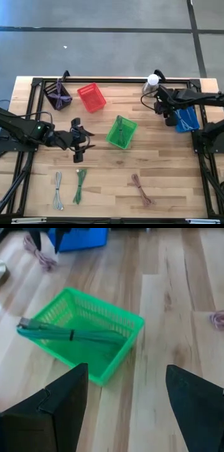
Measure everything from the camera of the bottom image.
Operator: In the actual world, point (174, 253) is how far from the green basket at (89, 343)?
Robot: 31 cm
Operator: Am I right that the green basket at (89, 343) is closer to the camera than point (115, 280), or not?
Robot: yep
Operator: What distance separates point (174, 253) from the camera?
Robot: 46 cm
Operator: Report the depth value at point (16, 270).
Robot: 49 cm
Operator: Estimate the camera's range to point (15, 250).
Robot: 54 cm
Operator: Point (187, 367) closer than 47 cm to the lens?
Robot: yep
